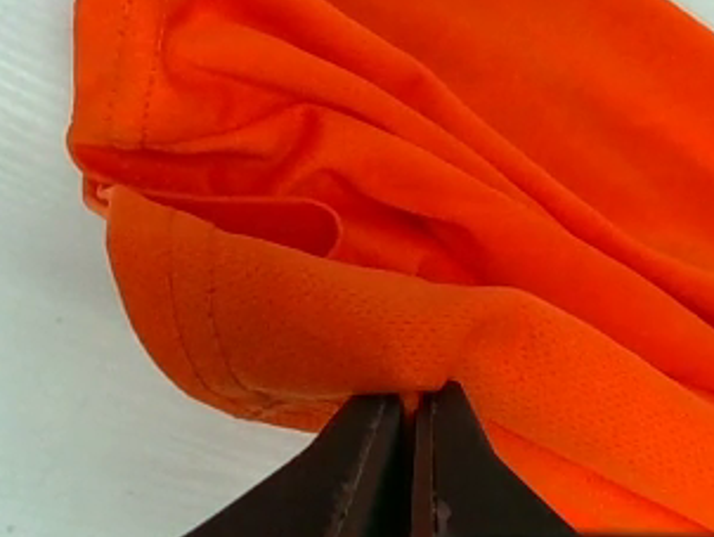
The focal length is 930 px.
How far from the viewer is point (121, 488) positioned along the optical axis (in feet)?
0.829

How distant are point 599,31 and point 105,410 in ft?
0.533

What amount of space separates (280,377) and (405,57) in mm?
104

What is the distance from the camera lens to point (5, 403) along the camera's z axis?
239 millimetres

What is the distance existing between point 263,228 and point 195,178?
0.061 ft

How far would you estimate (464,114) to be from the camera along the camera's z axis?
0.747 ft

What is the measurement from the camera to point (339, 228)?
0.212 metres

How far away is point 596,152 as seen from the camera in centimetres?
24.5

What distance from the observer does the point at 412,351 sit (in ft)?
0.452

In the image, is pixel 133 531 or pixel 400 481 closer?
pixel 400 481

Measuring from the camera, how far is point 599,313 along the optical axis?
0.236 meters

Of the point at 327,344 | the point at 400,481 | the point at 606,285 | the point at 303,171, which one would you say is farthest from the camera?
the point at 606,285

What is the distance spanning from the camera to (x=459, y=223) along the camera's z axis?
22.2cm

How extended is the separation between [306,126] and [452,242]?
4.5 cm

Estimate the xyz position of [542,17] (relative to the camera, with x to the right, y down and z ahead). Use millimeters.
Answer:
(48, -64, 235)

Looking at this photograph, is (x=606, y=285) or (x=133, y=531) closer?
(x=606, y=285)

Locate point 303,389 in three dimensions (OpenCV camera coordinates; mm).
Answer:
(-8, 19, 146)

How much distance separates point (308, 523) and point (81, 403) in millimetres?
171

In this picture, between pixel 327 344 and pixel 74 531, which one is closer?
pixel 327 344

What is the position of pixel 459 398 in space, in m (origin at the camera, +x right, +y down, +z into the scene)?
(0.015, 0.019, 0.131)

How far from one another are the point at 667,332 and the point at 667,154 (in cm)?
4.9

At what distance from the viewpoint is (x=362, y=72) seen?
221mm

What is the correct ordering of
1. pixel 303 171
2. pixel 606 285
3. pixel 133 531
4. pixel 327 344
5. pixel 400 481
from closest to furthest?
pixel 400 481, pixel 327 344, pixel 303 171, pixel 606 285, pixel 133 531
